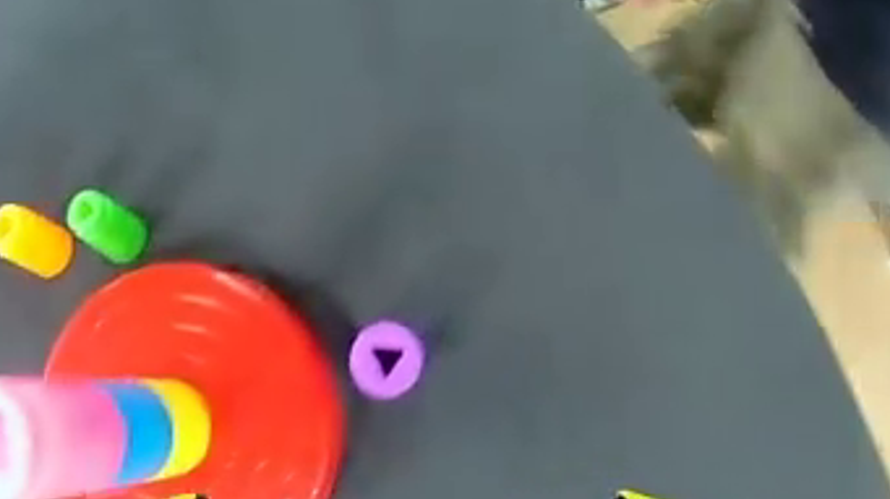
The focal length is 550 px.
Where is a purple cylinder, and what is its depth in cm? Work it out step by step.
Location: (387, 361)
Endpoints: (387, 322), (387, 401)
Span in pixels = 401 - 322 = 79 px
Real span ≈ 3.4 cm
Distance = focal length * real span / span in pixels = 550 * 3.4 / 79 = 23.7 cm
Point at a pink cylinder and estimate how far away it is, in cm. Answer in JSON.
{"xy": [32, 440], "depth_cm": 11.5}
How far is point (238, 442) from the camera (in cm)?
25.4
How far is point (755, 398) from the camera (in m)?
0.305
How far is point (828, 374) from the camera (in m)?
0.313
